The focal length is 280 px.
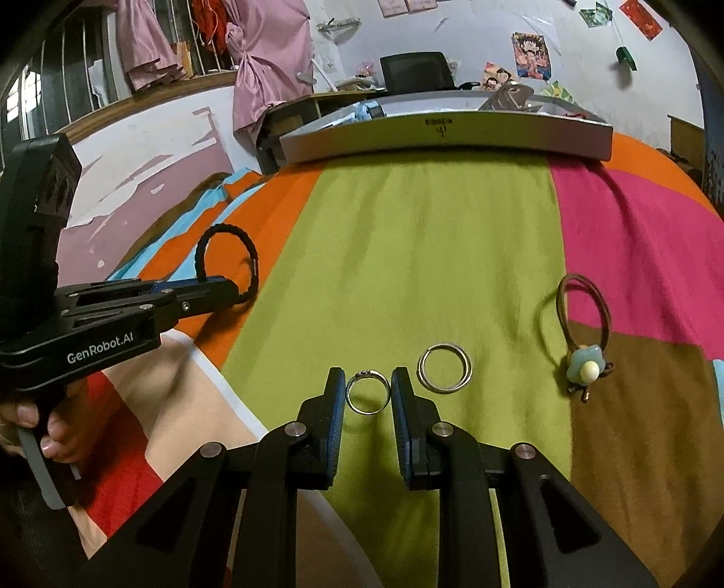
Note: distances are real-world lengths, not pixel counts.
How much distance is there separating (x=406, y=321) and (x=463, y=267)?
2.04 inches

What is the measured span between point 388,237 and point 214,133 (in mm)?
1167

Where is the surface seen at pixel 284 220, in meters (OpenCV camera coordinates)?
(-0.071, -0.076, 0.234)

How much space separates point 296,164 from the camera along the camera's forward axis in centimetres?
28.7

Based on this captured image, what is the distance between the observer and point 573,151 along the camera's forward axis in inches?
6.30

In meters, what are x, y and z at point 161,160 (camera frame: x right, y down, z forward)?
(-0.741, -0.530, 0.708)

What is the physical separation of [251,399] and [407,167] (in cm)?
21.7

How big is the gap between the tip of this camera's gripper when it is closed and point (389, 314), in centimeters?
5.4

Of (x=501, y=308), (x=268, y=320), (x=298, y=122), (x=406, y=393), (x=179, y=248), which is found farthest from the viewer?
(x=298, y=122)

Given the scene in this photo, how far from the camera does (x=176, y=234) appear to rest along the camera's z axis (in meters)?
0.677

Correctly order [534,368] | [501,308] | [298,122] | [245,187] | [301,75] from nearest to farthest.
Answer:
[534,368] → [501,308] → [245,187] → [298,122] → [301,75]

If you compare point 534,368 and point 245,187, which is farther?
point 245,187

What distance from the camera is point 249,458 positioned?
0.064 meters

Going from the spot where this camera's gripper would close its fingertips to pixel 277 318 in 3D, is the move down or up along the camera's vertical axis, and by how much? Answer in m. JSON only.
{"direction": "up", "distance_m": 0.028}

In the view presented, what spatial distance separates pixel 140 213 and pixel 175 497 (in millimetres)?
1032

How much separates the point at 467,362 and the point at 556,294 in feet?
0.235

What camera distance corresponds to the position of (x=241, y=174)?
88.7cm

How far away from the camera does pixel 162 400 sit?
14.7 cm

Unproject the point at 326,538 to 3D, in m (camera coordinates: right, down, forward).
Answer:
(-0.017, 0.105, 0.091)

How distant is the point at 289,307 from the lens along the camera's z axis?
0.184 metres

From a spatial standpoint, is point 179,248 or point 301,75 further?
point 301,75

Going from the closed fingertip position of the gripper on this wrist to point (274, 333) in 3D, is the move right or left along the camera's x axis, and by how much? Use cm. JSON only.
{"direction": "left", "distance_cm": 5.9}

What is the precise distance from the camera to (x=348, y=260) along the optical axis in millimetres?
194

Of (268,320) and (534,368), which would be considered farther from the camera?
(268,320)

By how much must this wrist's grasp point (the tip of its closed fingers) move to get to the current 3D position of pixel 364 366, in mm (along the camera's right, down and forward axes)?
(-1, -1, 27)

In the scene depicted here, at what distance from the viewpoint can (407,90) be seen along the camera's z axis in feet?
4.474

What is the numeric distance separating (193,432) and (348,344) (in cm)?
11.3
